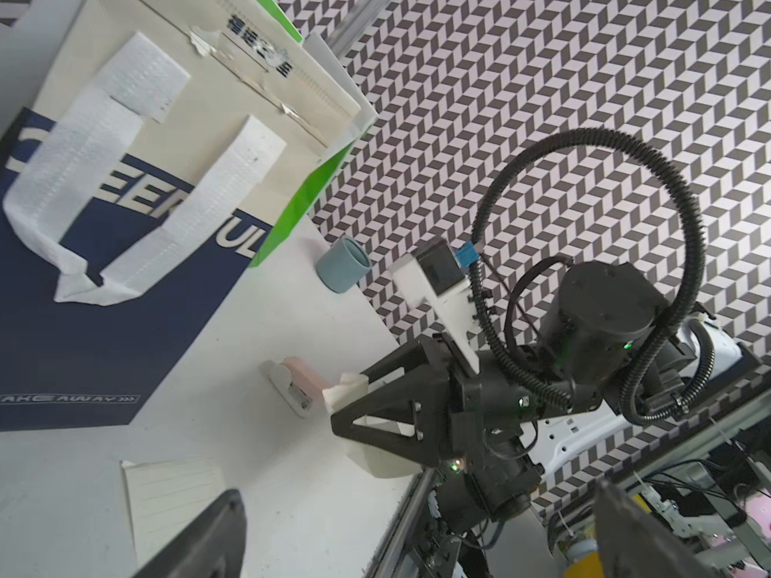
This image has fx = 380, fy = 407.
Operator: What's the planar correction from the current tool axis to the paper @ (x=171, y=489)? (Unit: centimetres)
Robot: 17.1 cm to the left; 17.0 cm down
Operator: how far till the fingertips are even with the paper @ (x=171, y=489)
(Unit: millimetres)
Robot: 126 mm
